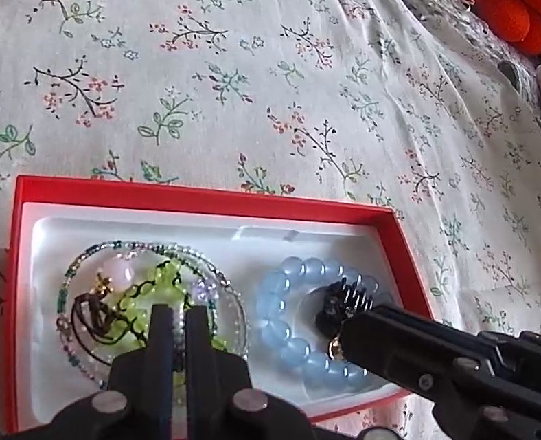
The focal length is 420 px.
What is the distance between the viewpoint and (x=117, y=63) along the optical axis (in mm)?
237

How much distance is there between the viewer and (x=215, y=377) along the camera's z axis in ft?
0.29

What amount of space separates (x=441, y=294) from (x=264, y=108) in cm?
17.8

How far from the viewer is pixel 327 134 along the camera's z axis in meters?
0.30

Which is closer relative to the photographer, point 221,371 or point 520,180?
point 221,371

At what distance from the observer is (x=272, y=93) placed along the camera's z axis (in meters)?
0.29

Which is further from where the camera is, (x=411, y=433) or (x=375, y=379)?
(x=411, y=433)

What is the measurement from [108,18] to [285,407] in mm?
268

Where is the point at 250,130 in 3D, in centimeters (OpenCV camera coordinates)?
(-1.2, -5.7, 26.5)

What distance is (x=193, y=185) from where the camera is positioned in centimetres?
22.7

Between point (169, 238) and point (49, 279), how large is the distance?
0.05 meters

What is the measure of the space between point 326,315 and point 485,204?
0.28 metres

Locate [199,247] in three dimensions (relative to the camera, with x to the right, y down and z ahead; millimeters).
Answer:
(-28, 11, 168)

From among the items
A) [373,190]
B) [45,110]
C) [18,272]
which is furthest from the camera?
[373,190]

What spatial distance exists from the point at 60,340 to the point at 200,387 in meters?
0.06

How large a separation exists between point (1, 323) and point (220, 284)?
0.09 metres

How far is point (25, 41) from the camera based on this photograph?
0.688 feet

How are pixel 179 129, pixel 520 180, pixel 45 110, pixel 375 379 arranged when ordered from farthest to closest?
1. pixel 520 180
2. pixel 179 129
3. pixel 45 110
4. pixel 375 379

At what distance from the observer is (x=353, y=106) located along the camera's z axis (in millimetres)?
333

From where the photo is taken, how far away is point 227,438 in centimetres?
7.1

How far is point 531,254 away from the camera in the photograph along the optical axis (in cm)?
38.1

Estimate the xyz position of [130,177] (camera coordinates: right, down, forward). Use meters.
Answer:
(-0.072, -0.022, 0.209)

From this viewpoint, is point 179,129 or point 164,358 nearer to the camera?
point 164,358
